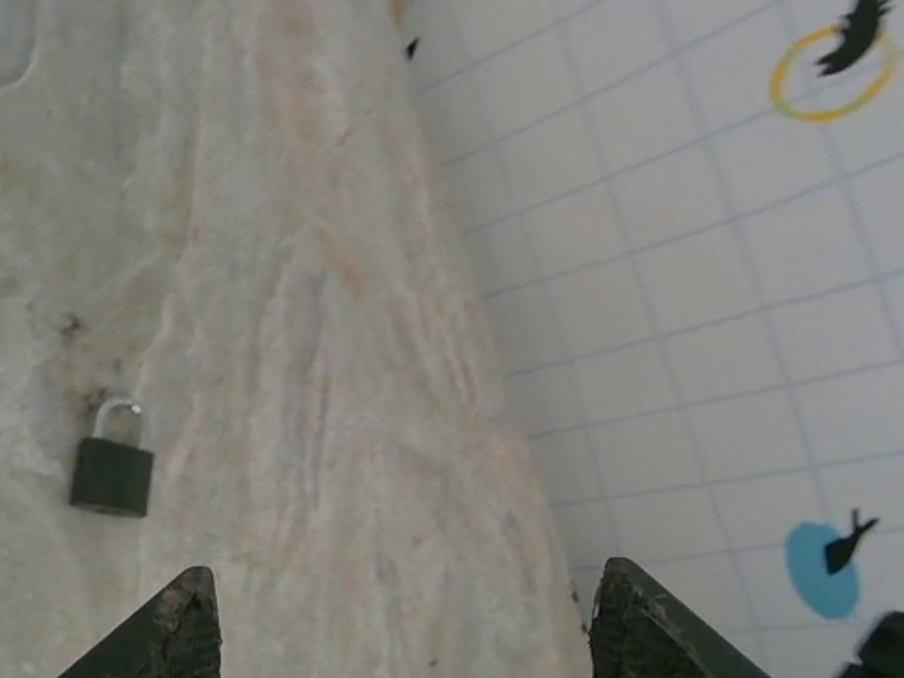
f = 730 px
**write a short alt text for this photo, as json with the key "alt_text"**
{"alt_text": "a small padlock on a pale, streaky surface beside a white sheet with grid lines, with dark gripper fingers at the bottom edge"}

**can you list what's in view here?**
there's a small padlock, a pale streaky surface, a white gridded sheet with a yellow ring, a blue spot and some black shapes on it, and dark gripper fingers at the bottom.

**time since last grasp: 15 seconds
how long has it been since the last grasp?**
it's been 15 seconds since the last grasp.

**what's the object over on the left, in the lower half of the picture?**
a small dark padlock

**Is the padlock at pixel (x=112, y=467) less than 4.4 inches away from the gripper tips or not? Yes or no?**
no

